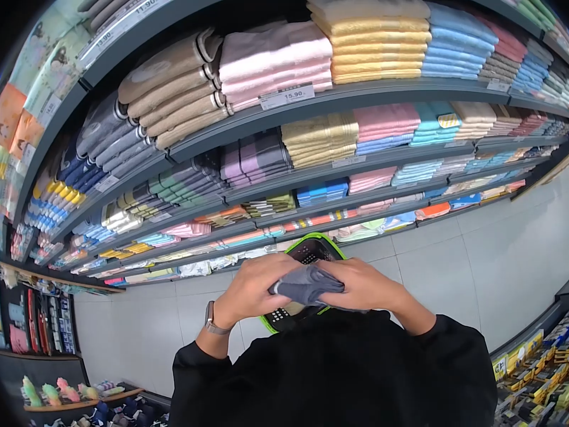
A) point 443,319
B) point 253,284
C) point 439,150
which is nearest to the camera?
point 253,284

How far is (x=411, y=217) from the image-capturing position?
1.212m

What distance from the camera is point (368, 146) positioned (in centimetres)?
57.1

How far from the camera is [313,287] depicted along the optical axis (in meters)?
0.251

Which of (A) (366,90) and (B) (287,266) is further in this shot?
(A) (366,90)

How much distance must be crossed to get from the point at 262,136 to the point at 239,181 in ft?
0.481

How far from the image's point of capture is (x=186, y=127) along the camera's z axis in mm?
390

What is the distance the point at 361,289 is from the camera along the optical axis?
0.888ft

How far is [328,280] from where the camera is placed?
268mm

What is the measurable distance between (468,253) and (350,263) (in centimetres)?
150.9

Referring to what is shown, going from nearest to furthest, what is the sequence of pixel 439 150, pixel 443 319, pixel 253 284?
1. pixel 253 284
2. pixel 443 319
3. pixel 439 150

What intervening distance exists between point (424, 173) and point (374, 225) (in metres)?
0.534

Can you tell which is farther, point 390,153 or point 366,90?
point 390,153

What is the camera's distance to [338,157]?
59.8 cm

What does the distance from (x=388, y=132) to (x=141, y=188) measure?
74.1 cm

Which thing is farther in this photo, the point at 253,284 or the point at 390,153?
the point at 390,153

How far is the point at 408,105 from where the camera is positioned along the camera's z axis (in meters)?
0.480

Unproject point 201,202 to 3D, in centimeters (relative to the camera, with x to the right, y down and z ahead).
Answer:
(-27.3, -3.7, 68.0)

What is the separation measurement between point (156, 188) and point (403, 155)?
755mm

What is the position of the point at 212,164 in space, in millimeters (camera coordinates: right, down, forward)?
(-201, -139, 578)

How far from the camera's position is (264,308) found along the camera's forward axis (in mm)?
276

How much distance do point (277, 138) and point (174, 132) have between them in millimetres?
280

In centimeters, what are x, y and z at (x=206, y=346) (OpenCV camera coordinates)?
(-14.2, 23.0, 31.3)
